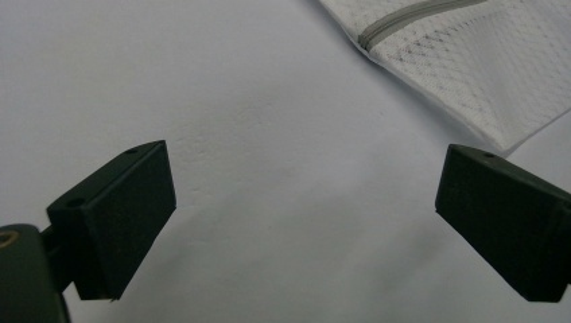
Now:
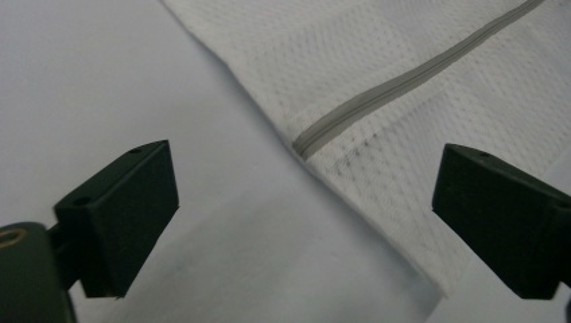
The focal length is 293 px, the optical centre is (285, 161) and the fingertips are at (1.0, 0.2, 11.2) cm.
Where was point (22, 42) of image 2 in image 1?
out of view
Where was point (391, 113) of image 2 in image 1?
[451, 17]
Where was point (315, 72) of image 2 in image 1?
out of view
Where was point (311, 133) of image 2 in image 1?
[376, 27]
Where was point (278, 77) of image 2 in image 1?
out of view
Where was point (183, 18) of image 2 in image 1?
out of view
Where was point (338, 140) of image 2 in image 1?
[401, 33]
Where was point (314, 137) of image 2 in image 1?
[378, 30]
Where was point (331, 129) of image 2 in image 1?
[395, 24]
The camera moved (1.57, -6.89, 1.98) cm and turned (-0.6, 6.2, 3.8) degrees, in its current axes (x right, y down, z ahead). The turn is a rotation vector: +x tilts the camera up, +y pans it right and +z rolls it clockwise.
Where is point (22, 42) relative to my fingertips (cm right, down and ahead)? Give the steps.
Same point in image 1: out of view, so can't triangulate
Estimated depth: about 16.2 cm
Right of the camera: about -14.7 cm
Down from the camera: about -6.7 cm
From the fingertips = (right, down, depth) - fingertips = (-14.7, -6.7, 16.2) - (1.0, 0.2, 11.2) = (-15.7, -6.9, 5.0) cm
Between the fingers? no
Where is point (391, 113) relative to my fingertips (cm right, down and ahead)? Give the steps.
Same point in image 1: (451, 17)
Lens distortion: small
Corrected for the turn = (451, 17) rotated by (0.6, -6.2, -3.8) degrees = (403, 11)
Disparity in y = 11 - 113 = -102 px
Pixels from centre = 11 - 161 = -150 px
Depth = (focal length * move down - pixels from centre * move ahead) / disparity = (293 * (-6.89) - (-150) * 1.98) / (-102) = (-2018.77 - (-297)) / (-102) = -1721.77 / (-102) = 16.9 cm
Right of the camera = (x - centre x) * depth / focal length = (391 - 285) * 16.9 / 293 = 6.1 cm
Down from the camera = (y - centre y) * depth / focal length = (113 - 161) * 16.9 / 293 = -2.8 cm
From the fingertips = (right, down, depth) - fingertips = (6.1, -2.8, 16.9) - (1.0, 0.2, 11.2) = (5.1, -3.0, 5.7) cm
Between the fingers? no
